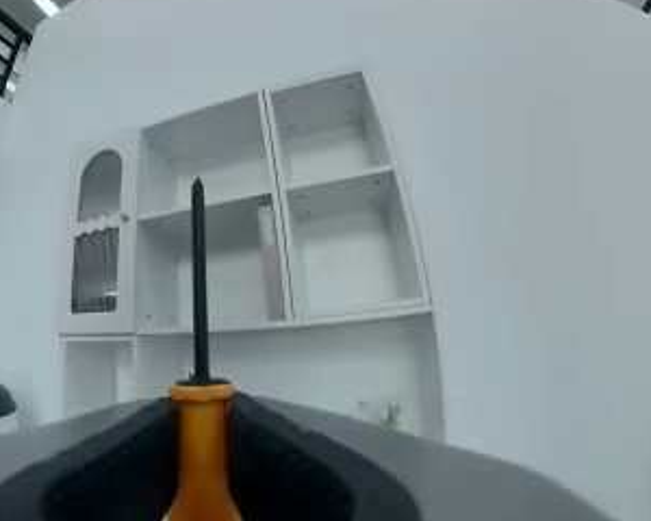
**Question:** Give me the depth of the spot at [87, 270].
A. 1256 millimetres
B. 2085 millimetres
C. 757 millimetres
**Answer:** C

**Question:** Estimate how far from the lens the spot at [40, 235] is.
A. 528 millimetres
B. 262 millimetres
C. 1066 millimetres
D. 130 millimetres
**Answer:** C

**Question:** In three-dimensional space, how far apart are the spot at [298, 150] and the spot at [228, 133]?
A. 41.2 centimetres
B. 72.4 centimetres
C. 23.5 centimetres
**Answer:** C

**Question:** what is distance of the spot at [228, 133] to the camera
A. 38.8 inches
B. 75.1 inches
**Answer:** A

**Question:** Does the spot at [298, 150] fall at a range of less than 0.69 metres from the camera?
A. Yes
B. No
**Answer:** B

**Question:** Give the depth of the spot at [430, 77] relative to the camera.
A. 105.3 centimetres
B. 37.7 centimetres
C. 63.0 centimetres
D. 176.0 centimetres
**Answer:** A

